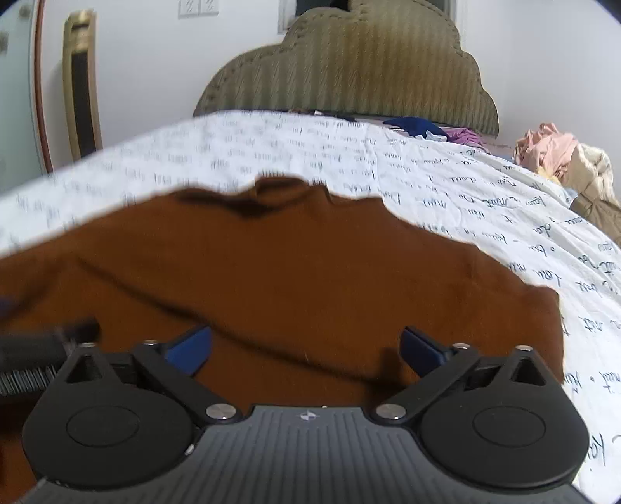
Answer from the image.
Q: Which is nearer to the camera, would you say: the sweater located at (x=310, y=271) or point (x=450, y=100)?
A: the sweater located at (x=310, y=271)
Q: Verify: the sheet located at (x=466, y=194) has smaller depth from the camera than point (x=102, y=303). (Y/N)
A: N
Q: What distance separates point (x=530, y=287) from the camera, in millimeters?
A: 215mm
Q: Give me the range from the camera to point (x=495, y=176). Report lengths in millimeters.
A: 481mm
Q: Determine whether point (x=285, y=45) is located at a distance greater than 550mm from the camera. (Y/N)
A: Y
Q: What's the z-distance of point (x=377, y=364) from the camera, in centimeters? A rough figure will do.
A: 15cm
